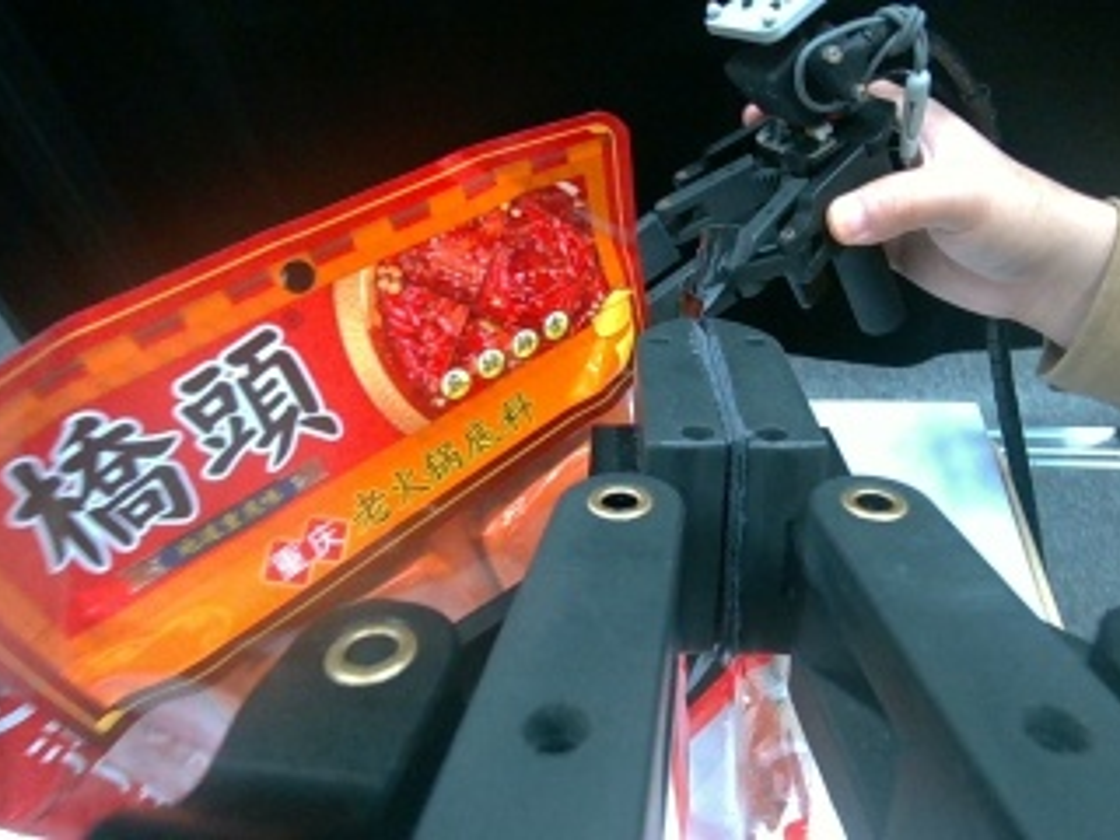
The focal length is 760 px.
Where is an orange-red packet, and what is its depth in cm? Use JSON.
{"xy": [232, 432], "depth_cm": 17.5}
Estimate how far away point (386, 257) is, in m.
0.185
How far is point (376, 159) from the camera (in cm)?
111.1
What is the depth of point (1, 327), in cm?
193.1
